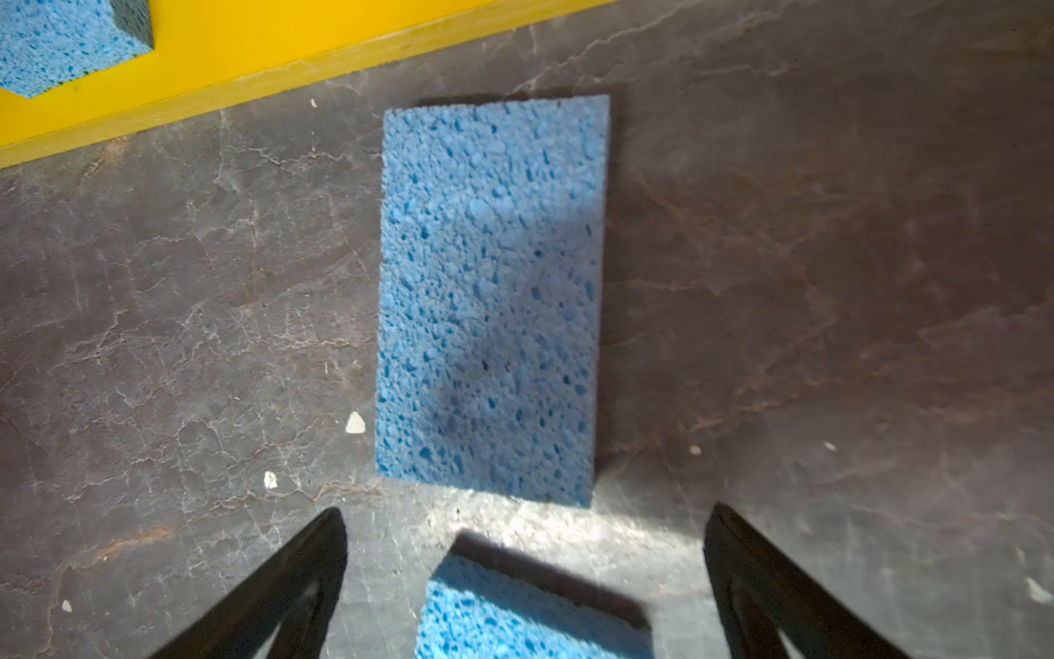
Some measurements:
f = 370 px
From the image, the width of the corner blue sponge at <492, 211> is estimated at 7.4 cm.
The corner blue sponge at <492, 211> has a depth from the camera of 12.0 cm.
